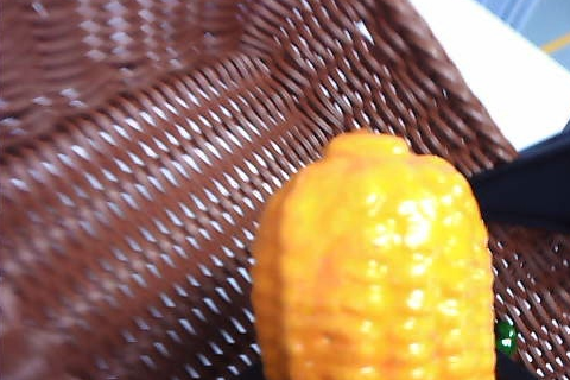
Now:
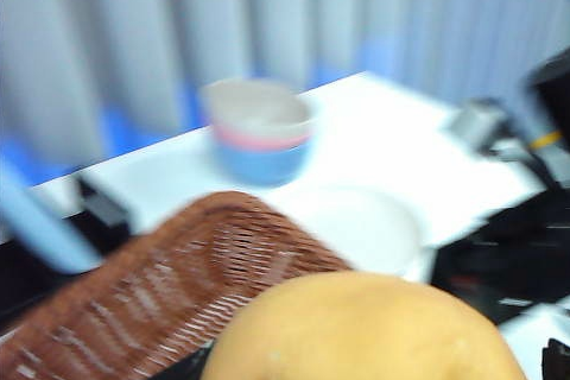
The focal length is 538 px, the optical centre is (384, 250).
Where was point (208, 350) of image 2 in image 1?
on the gripper
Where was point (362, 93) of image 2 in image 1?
out of view
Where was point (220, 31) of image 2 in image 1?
out of view
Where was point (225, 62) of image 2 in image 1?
out of view
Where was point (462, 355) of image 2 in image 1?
moved
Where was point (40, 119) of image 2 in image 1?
out of view
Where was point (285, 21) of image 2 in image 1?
out of view
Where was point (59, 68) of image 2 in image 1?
out of view
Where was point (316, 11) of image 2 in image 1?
out of view
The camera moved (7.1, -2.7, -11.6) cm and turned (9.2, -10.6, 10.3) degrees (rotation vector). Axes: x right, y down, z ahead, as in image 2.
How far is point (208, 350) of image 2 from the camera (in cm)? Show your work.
Match in image 1: it moves with the camera, so can't triangulate
Depth: about 12.5 cm
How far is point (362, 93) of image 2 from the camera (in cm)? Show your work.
Match in image 1: out of view, so can't triangulate
Depth: about 100.9 cm
